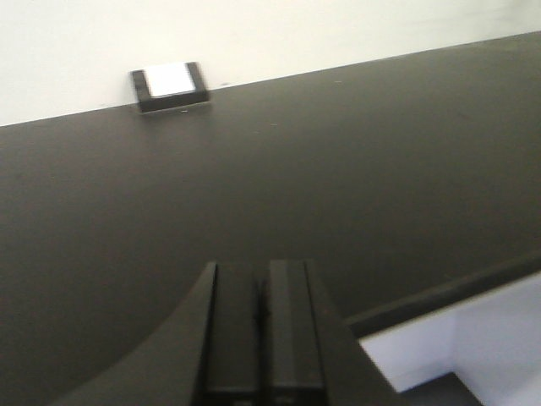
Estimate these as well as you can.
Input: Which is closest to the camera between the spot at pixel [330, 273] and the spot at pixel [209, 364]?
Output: the spot at pixel [209, 364]
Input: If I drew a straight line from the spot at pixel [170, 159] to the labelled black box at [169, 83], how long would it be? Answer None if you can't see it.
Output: 30.3 centimeters
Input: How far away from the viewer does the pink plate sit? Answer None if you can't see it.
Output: None
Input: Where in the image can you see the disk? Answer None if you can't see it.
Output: None
